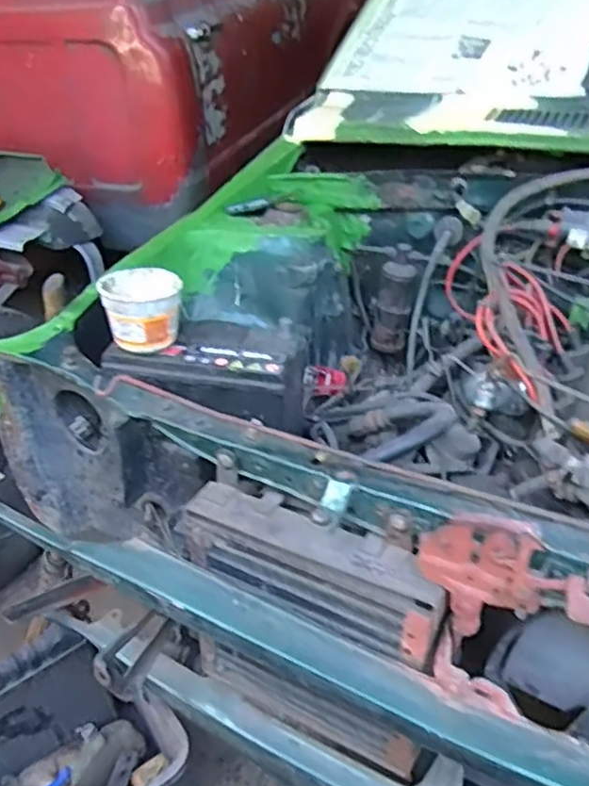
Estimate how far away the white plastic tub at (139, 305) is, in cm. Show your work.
Endpoints: (96, 288), (183, 288)
Physical size ≈ 10.6 cm
Size in pixels = 183 - 96 = 87 px
Focal length ≈ 690 px
Distance from the camera = focal length × physical size / size in pixels = 690 × 10.6 / 87 = 84.1 cm
